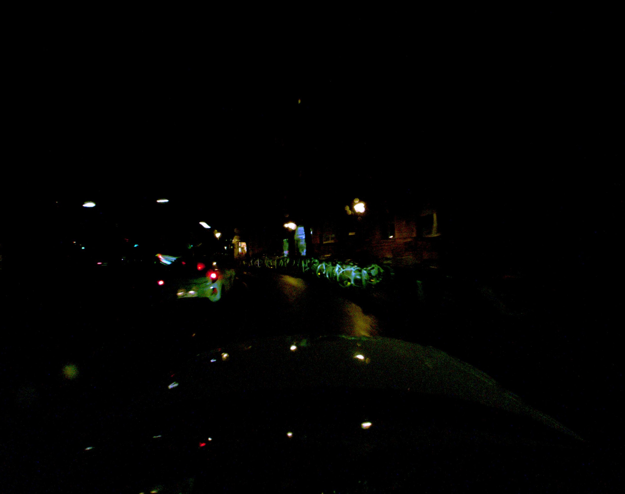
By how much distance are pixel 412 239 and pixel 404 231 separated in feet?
2.88

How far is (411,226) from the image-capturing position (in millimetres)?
12575

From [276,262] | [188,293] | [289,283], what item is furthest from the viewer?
[276,262]

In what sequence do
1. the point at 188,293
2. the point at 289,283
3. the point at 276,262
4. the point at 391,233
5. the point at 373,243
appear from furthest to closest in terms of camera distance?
the point at 276,262 > the point at 373,243 > the point at 391,233 > the point at 289,283 > the point at 188,293

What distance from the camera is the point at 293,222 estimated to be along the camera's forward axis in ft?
77.6

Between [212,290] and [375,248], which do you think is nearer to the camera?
[212,290]

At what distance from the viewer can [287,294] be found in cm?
780

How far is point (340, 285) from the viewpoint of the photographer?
8888 millimetres

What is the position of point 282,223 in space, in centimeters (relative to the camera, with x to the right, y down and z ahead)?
(-373, -235, 2577)

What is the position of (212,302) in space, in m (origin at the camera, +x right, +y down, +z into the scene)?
(-2.63, 1.42, 5.89)

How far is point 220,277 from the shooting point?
638 centimetres

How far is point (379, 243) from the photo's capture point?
15081mm

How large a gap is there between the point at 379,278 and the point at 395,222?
6.09 metres

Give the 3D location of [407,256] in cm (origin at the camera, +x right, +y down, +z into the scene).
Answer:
(500, 56, 1286)

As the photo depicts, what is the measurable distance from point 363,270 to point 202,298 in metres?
5.32

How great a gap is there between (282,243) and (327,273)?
1693 centimetres

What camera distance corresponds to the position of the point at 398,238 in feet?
45.1

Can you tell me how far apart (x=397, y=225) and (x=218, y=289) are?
10.9 meters

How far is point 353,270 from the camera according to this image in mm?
8504

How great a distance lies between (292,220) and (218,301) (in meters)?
18.1

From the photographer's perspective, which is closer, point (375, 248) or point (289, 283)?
point (289, 283)

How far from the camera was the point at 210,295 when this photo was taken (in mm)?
5921
